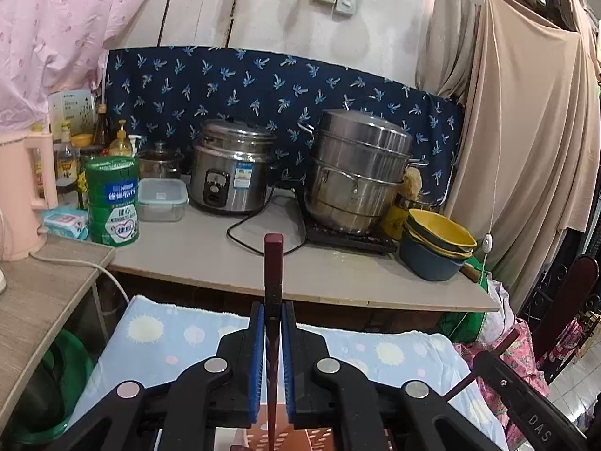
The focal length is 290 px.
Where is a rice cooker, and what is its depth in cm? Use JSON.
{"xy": [232, 168], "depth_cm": 75.9}
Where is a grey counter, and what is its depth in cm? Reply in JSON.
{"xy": [225, 254], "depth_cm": 65.6}
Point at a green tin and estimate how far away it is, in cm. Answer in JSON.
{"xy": [113, 203], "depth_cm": 53.3}
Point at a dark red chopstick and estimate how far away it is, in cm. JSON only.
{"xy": [272, 273], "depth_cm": 11.2}
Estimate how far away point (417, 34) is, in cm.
90.6
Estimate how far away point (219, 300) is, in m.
0.595
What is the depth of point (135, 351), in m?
0.377
